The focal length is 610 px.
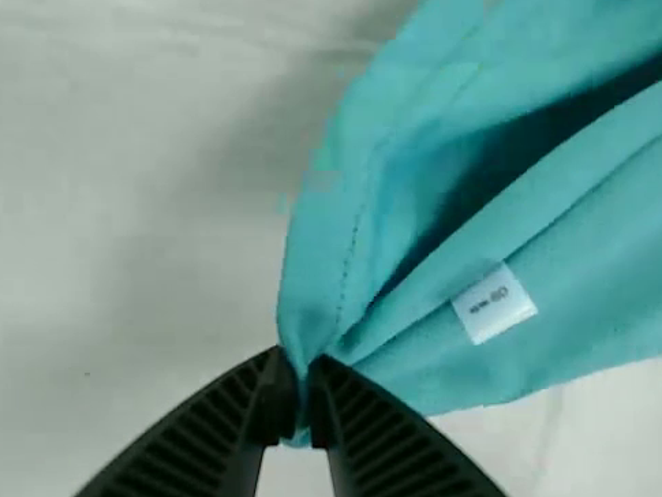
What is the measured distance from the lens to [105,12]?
171 mm

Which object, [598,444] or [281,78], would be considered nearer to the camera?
[281,78]

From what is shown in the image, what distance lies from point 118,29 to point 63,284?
0.259 ft

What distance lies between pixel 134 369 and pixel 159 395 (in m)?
0.012

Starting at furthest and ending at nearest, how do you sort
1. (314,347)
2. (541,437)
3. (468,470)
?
(541,437), (314,347), (468,470)

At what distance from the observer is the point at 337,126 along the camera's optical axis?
155 mm

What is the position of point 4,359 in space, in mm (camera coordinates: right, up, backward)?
(-108, -37, -203)

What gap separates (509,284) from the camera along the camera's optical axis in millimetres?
175

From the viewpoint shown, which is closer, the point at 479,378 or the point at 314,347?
the point at 314,347

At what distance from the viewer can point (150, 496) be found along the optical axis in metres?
0.088

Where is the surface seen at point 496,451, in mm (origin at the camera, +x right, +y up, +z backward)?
(57, -70, -210)

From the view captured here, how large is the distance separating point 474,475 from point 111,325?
142 mm

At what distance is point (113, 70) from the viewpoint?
175 millimetres

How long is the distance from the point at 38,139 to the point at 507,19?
0.133 meters

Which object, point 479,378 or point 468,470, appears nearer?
point 468,470

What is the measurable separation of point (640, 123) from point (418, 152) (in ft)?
0.186

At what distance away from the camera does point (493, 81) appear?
0.158 metres

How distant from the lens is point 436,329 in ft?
0.588

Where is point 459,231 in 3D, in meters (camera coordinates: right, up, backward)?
(0.035, 0.005, -0.167)

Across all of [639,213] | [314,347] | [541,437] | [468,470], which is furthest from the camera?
[541,437]

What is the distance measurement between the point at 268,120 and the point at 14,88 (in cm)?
7.2

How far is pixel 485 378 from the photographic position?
18.5 cm

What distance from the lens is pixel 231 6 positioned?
0.170 metres
